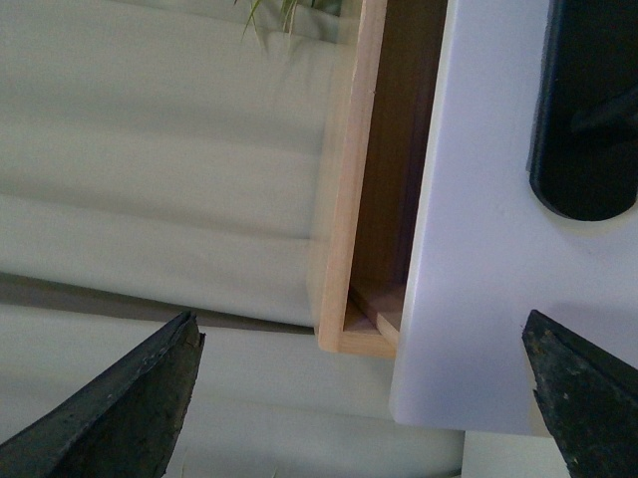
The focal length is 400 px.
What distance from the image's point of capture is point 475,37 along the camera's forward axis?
0.347 ft

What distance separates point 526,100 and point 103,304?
43.9 centimetres

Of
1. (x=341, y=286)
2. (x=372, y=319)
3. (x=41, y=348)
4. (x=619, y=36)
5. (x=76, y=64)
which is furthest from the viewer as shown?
(x=76, y=64)

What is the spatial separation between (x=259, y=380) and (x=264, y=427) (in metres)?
0.064

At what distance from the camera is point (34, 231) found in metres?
0.410

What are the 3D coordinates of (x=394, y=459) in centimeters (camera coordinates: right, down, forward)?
(8.6, 24.4, 44.9)

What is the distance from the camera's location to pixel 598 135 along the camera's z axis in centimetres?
9.8

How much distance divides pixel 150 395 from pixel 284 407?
0.379 metres

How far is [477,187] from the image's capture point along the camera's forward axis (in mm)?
105

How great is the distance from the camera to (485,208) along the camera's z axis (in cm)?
10.5

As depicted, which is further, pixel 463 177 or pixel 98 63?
pixel 98 63

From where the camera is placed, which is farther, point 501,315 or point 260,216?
point 260,216

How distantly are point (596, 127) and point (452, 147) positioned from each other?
3.3cm

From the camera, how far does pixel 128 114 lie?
0.445 m

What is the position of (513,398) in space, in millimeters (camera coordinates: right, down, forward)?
(53, 42, 107)

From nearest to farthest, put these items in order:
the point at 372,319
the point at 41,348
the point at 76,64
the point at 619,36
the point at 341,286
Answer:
the point at 619,36 < the point at 341,286 < the point at 372,319 < the point at 41,348 < the point at 76,64

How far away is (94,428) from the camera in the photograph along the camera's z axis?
2.47 inches

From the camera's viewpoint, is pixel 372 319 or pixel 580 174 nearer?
pixel 580 174

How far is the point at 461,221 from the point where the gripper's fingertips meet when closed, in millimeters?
37

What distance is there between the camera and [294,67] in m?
0.434

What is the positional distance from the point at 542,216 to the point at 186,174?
41.5 cm

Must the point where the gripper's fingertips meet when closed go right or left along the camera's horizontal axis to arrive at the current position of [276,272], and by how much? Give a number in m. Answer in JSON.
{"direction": "left", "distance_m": 0.056}

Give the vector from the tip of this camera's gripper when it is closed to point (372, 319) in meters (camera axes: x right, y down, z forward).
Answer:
(0.019, 0.022, 0.113)

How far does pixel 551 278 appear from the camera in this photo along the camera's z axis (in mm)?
106

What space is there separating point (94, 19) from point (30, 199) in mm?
204

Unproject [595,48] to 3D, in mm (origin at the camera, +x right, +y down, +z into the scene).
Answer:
(68, -49, 97)

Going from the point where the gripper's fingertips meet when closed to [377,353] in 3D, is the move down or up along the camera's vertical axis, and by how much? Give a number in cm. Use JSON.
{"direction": "down", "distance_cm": 3.4}
